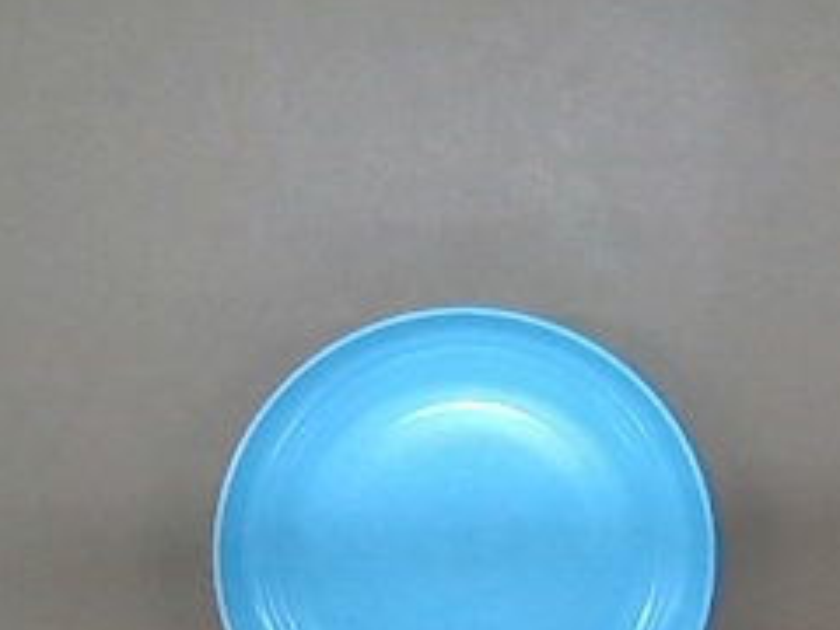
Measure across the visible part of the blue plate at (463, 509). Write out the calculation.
Real size ≈ 19.9 cm
Edge pixels: (215, 554), (715, 554)
Size in pixels = 715 − 215 = 500 px
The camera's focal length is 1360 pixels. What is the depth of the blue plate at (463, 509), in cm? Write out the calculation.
Depth = focal length × real size ÷ size in pixels = 1360 × 19.9 ÷ 500 = 54.1 cm
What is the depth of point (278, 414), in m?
0.54
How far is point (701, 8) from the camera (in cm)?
55.2
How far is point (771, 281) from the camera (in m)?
0.56
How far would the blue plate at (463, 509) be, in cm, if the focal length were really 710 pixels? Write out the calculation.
Depth = focal length × real size ÷ size in pixels = 710 × 19.9 ÷ 500 = 28.3 cm
